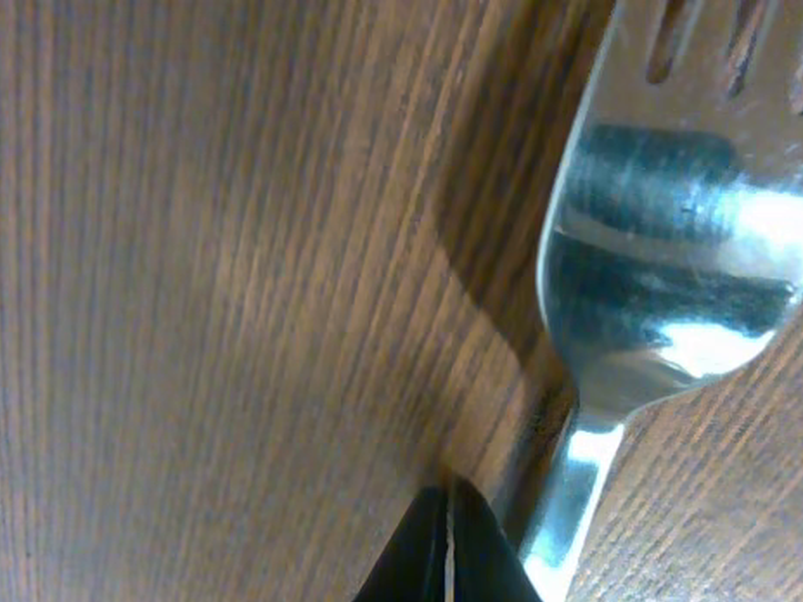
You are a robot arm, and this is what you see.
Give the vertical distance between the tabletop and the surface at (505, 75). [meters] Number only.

0.000

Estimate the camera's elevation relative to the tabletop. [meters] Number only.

0.075

